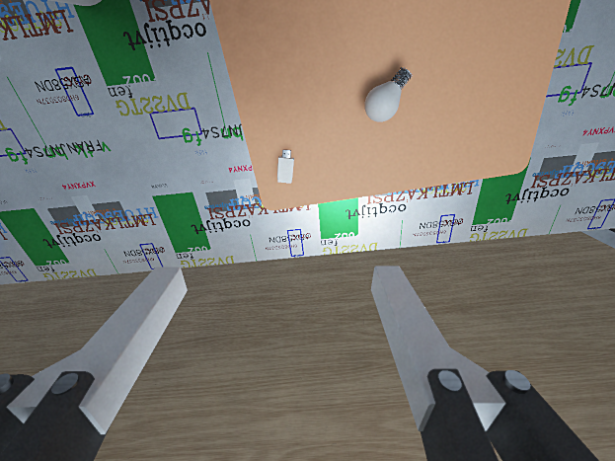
**Question:** Is the bulb at <386, 97> or is the plug at <285, 167> the farther one from the camera?
Options: the plug | the bulb
**Answer:** the plug

**Question:** Give me the depth of the point at <195, 94>.
Options: 126 mm | 377 mm | 218 mm
**Answer:** 218 mm

**Question:** Would you say the point at <274, 233> or the point at <224, 396> is farther from the camera?
Options: the point at <224, 396> | the point at <274, 233>
**Answer:** the point at <224, 396>

**Question:** Now find how far the point at <224, 396> is from the point at <432, 38>.
Options: 940 mm | 231 mm | 114 mm | 466 mm
**Answer:** 466 mm

**Question:** Farther one, the point at <1, 98> or the point at <575, 195>?
Options: the point at <1, 98> | the point at <575, 195>
**Answer:** the point at <575, 195>

**Question:** How much more distant than the point at <432, 38> is the point at <120, 221>?
Options: 18 mm | 68 mm | 35 mm
**Answer:** 68 mm

**Question:** Distance, the point at <195, 94> to the bulb at <386, 97>?
Options: 156 mm | 301 mm
**Answer:** 156 mm

**Question:** Report the point-to-point distance between the plug at <285, 167> and the point at <575, 195>.
Options: 544 mm | 165 mm | 91 mm | 299 mm
**Answer:** 299 mm

